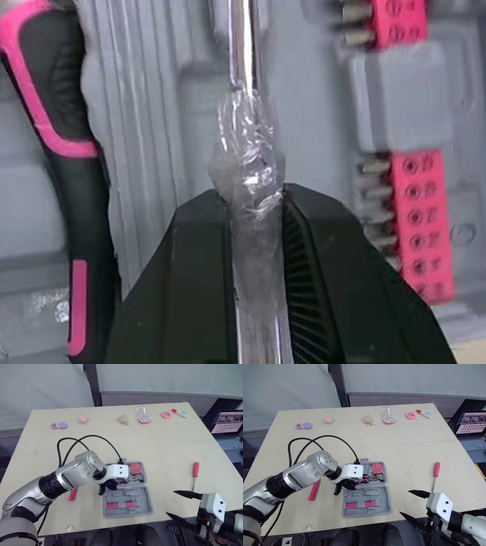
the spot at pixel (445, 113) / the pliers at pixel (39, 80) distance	11 cm
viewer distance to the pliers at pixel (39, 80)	13 cm
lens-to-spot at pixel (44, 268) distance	15 cm
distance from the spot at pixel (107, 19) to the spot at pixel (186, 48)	2 cm
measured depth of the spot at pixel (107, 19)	14 cm
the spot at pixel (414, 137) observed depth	15 cm
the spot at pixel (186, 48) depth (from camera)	14 cm
